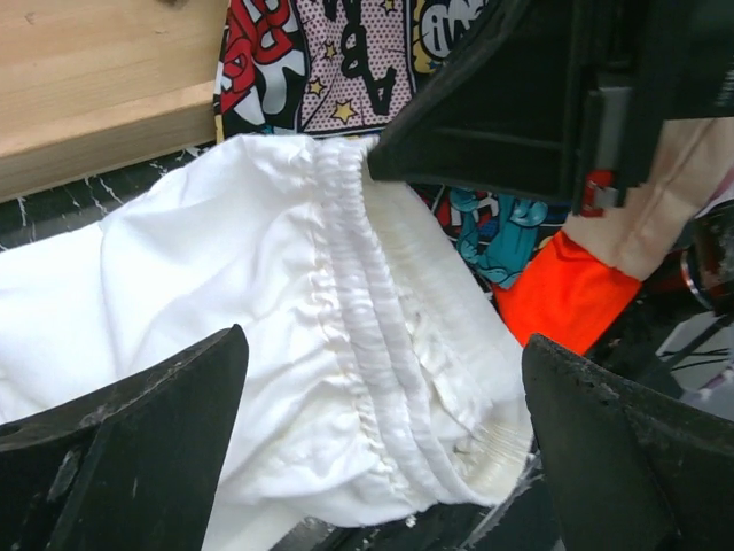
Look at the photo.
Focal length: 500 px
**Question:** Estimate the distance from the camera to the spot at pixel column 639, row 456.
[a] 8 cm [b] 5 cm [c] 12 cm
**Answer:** a

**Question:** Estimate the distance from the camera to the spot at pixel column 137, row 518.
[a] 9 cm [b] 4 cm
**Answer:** a

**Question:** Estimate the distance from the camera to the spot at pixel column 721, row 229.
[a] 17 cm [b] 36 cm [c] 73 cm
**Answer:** b

